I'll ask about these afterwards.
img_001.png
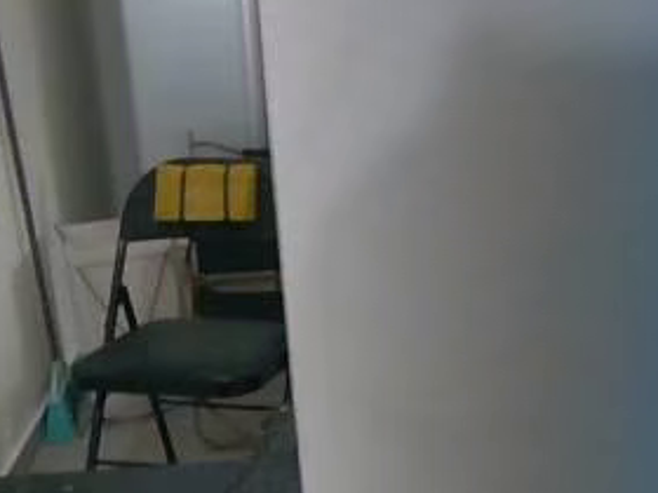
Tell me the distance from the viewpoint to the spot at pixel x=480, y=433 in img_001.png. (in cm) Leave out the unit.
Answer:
5.6
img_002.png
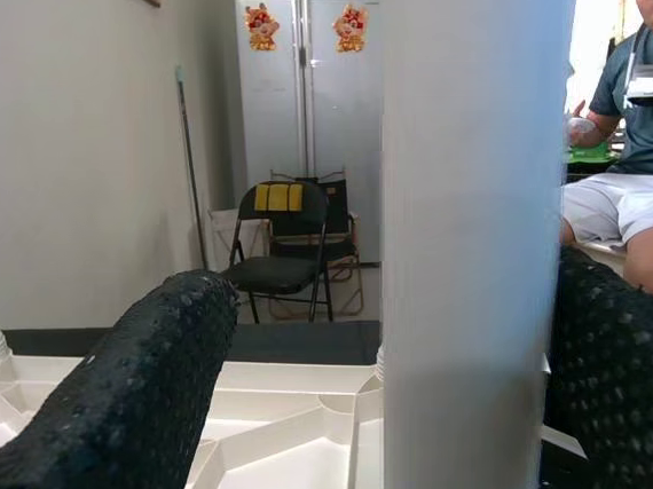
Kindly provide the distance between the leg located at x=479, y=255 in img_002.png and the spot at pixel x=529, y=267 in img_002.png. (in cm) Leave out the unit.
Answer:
0.9
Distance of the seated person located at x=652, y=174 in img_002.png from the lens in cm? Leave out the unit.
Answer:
103.2
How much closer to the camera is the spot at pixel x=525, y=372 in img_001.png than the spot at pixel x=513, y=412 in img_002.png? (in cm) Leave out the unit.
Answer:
2.4
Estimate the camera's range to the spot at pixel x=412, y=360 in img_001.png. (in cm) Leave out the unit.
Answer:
5.7
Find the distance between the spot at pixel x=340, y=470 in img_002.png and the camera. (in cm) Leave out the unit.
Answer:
36.4
